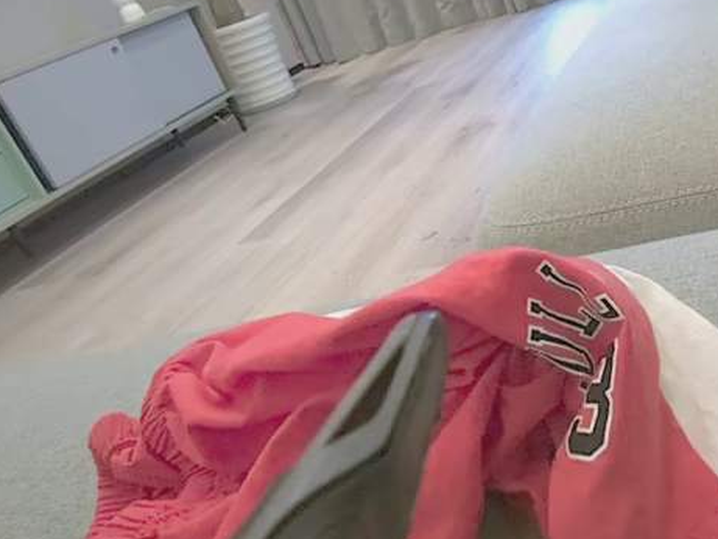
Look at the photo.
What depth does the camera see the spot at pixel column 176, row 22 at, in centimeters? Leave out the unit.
308.8

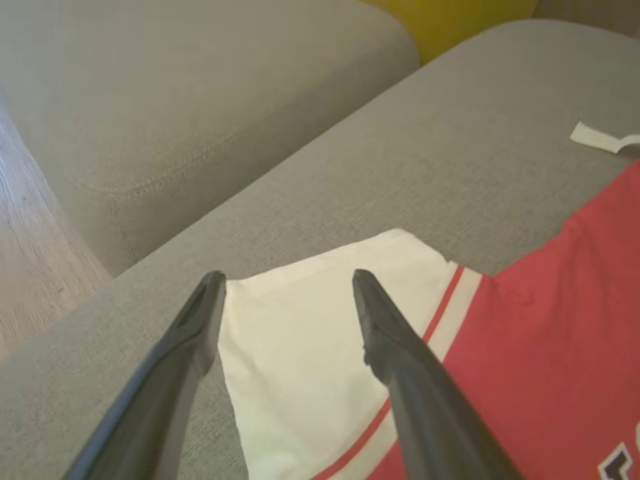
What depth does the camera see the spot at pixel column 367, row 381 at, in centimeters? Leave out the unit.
16.7

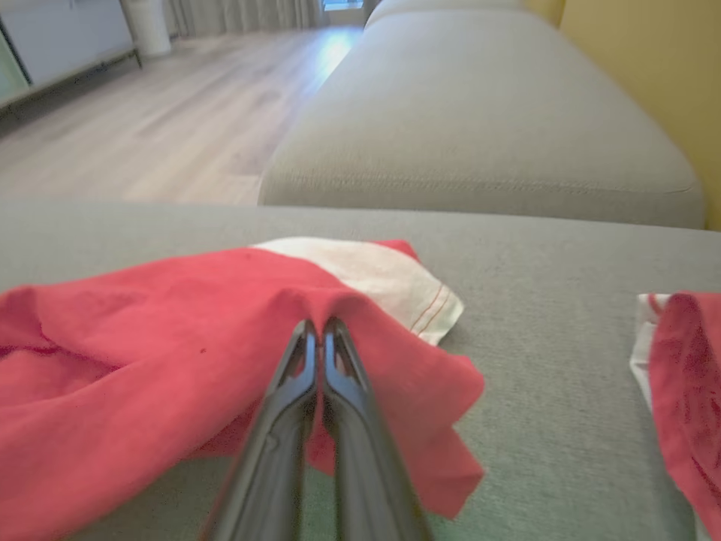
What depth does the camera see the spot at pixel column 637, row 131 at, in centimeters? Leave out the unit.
51.9

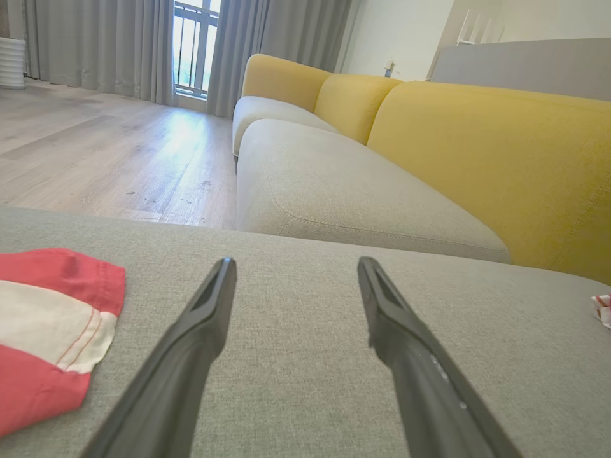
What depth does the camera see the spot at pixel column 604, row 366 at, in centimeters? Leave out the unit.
26.9

